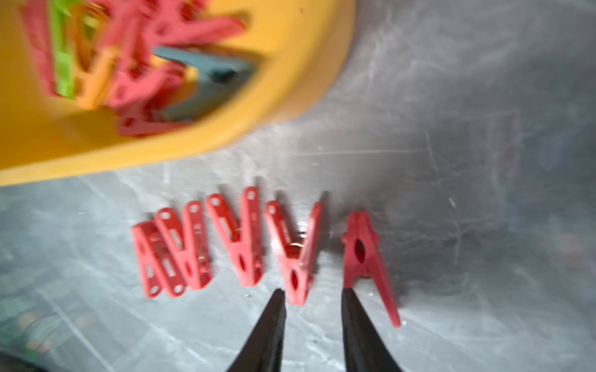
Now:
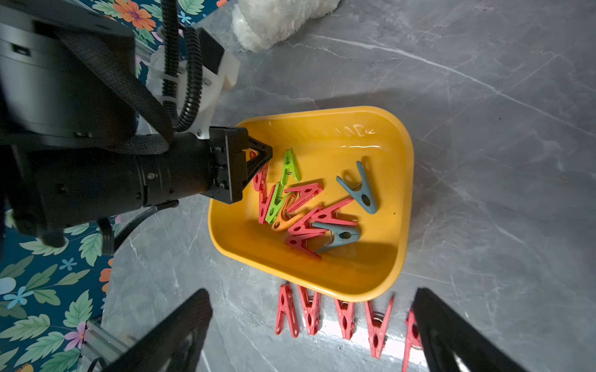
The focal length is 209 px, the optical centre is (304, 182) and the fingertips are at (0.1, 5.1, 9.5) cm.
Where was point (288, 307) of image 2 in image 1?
[155, 256]
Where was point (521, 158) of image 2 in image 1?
out of view
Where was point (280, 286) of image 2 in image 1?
[134, 227]
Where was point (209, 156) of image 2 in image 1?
out of view
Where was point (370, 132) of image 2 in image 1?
out of view
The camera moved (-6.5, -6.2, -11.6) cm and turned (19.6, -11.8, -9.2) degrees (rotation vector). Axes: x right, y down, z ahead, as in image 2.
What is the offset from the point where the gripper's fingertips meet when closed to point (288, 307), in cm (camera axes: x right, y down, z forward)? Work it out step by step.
In image 1: (155, 256)
Lens distortion: small
Corrected for the turn = (155, 256) rotated by (-19.6, 11.8, 9.2) degrees = (178, 309)
Disparity in x = 178 − 288 = -110 px
Pixels from centre = 178 − 304 = -126 px
Depth = (focal length × move right − pixels from centre × move ahead) / disparity = (209 × (-6.5) − (-126) × (-11.6)) / (-110) = (-1358.5 − 1461.6) / (-110) = -2820.1 / (-110) = 25.6 cm
Right of the camera ≈ -2.0 cm
Down from the camera ≈ 14.4 cm
From the fingertips = (right, down, depth) − fingertips = (-2.0, 14.4, 25.6) − (0.1, 5.1, 9.5) = (-2.1, 9.3, 16.1) cm
Between the fingers? no
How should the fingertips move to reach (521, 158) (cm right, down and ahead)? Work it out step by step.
In image 1: out of view, so can't triangulate
Estimated depth ≈ 18.5 cm
Right of the camera = (x − centre x) × depth / focal length = (521 − 304) × 18.5 / 209 = 19.2 cm
Down from the camera = (y − centre y) × depth / focal length = (158 − 182) × 18.5 / 209 = -2.1 cm
From the fingertips = (right, down, depth) − fingertips = (19.2, -2.1, 18.5) − (0.1, 5.1, 9.5) = (19.1, -7.2, 9.0) cm
Between the fingers? no
